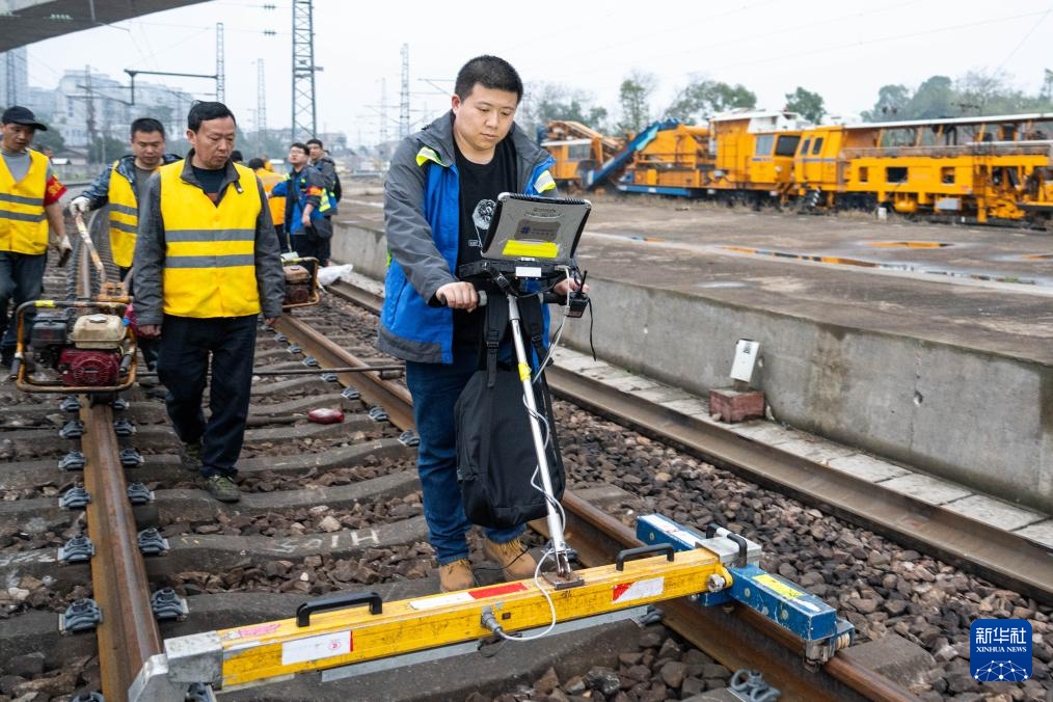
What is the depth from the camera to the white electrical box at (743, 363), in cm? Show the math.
Edge pixels: (749, 339), (740, 381)
Actual span across the line of sight ≈ 32.1 cm
Span in the image = √((749 - 740)² + (381 - 339)²) = 43 px
Focal length ≈ 960 px
Depth = focal length · actual span / span in the image = 960 · 32.1 / 43 = 716.7 cm
